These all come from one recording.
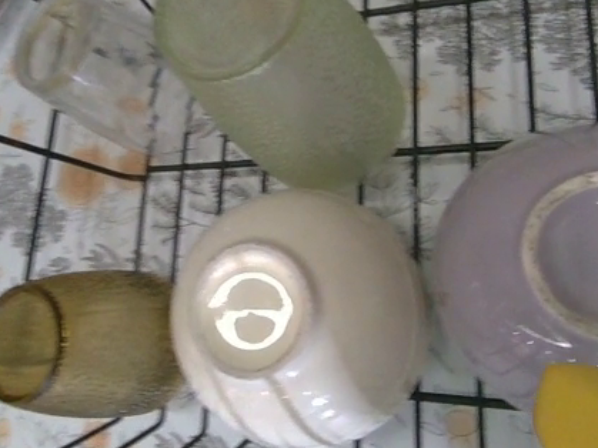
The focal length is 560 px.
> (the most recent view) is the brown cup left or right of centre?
Left.
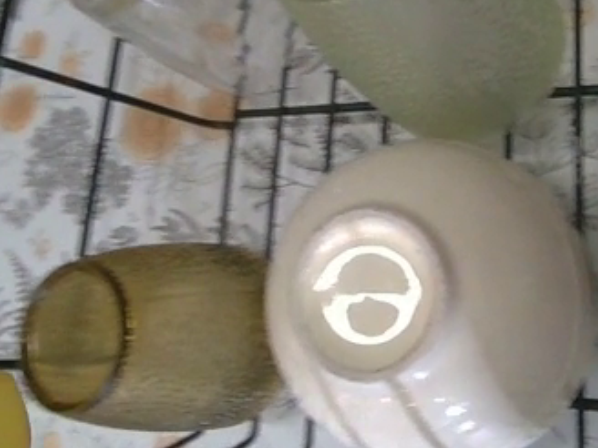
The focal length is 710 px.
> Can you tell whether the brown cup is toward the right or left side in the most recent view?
Left.
